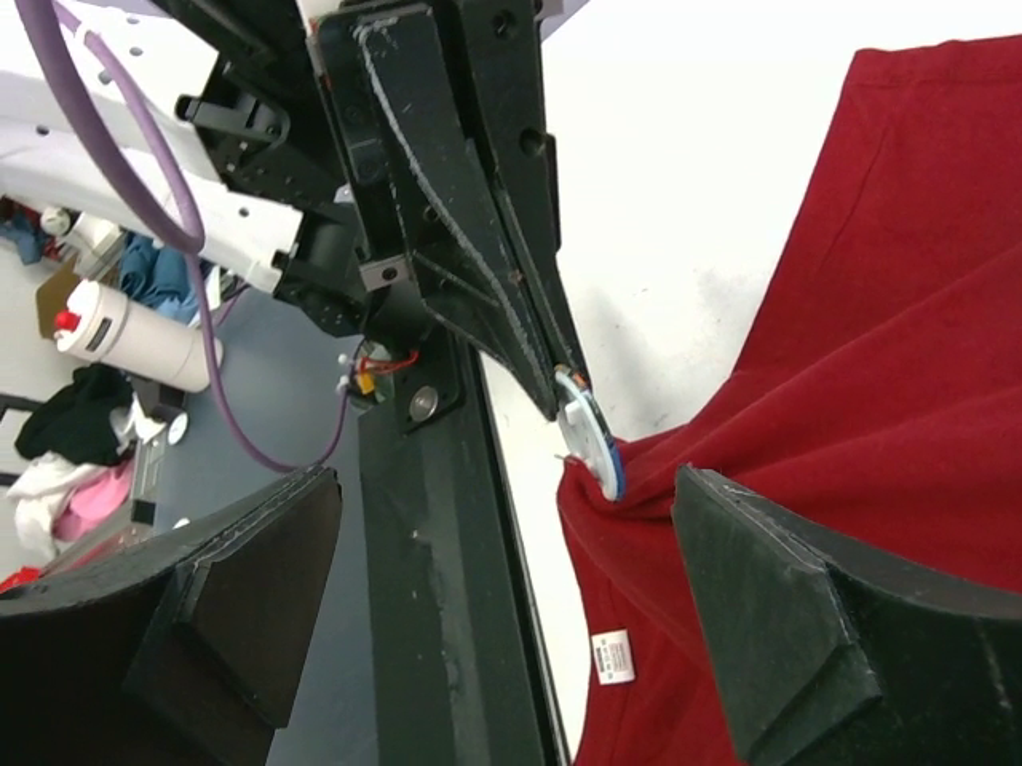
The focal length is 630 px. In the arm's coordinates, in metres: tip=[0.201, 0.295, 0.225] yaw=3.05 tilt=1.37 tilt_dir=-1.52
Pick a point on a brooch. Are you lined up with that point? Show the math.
Brooch: pixel (586, 441)
Going straight down, the gripper lands at: (763, 579)
Gap right in the image ≈ 0.007 m, ignoring height (the point only appears left of the landing spot because of the viewpoint)
Gap up in the image ≈ 0.013 m
Image right, in the arm's axes = (cos(yaw), sin(yaw)) = (cos(3.05), sin(3.05)) = (-0.996, 0.091)
Image up, in the arm's axes = (-sin(yaw), cos(yaw)) = (-0.091, -0.996)
Move = gap right * image right + gap up * image up = 0.007 * (-0.996, 0.091) + 0.013 * (-0.091, -0.996) = (-0.008, -0.012) m
New position = tip + move = (0.201, 0.295) + (-0.008, -0.012) = (0.193, 0.283) m
Distance to move = sqrt((-0.008)^2 + (-0.012)^2) = 0.014 m
Lined up (within 0.02 m)? 0.014 < 0.02, so yes
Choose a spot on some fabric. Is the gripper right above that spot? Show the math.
Fabric: pixel (831, 401)
Going straight down, the gripper lands at: (763, 579)
Gap right in the image ≈ 0.050 m
Gap up in the image ≈ 0.081 m
Image right, in the arm's axes = (cos(yaw), sin(yaw)) = (cos(3.05), sin(3.05)) = (-0.996, 0.091)
Image up, in the arm's axes = (-sin(yaw), cos(yaw)) = (-0.091, -0.996)
Move = gap right * image right + gap up * image up = 0.050 * (-0.996, 0.091) + 0.081 * (-0.091, -0.996) = (-0.057, -0.076) m
New position = tip + move = (0.201, 0.295) + (-0.057, -0.076) = (0.144, 0.219) m
Distance to move = sqrt((-0.057)^2 + (-0.076)^2) = 0.095 m
Lined up (within 0.02 m)? 0.095 >= 0.02, so no
